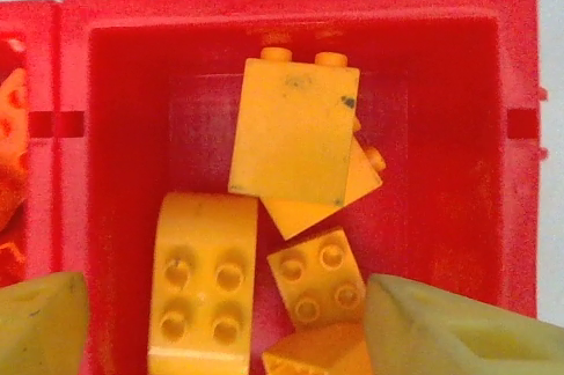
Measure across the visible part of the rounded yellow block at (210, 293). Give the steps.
Physical size ~ 3.0 cm
Endpoints: (152, 291), (253, 296)
Size in the image = sqrt((253 - 152)**2 + (296 - 291)**2) = 101 px
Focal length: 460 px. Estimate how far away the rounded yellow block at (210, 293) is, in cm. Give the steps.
Distance = focal length * physical size / size in the image = 460 * 3.0 / 101 = 13.7 cm
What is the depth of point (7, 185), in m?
0.15
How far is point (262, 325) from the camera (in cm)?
18.8
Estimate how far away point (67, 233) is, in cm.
12.1
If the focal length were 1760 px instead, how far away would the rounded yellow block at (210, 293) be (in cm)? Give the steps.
Distance = focal length * physical size / size in the image = 1760 * 3.0 / 101 = 52.3 cm
